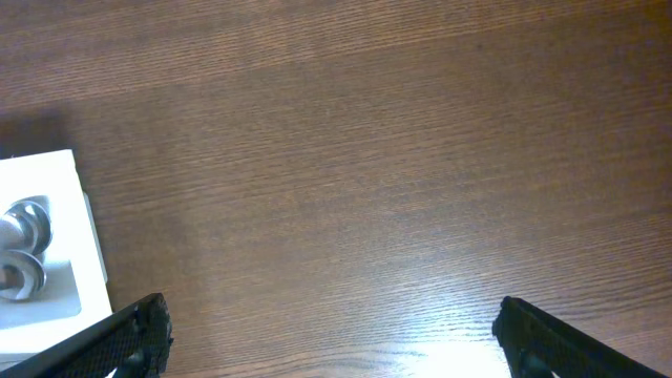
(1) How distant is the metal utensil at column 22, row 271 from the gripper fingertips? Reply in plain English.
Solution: It's 27.7 cm.
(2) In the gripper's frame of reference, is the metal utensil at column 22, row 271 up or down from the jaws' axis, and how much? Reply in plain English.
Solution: Go 8.8 cm down.
